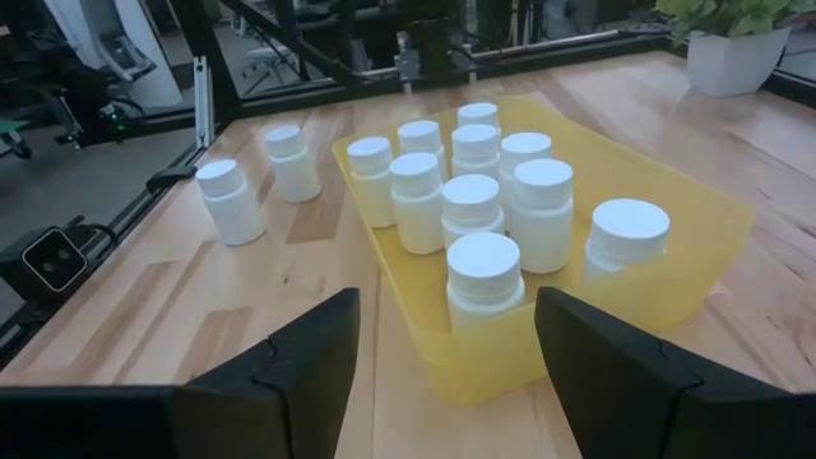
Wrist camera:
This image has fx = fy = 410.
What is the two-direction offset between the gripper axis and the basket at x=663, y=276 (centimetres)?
11.2 centimetres to the right / 3.4 centimetres down

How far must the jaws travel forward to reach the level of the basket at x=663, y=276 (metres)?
0.083 metres

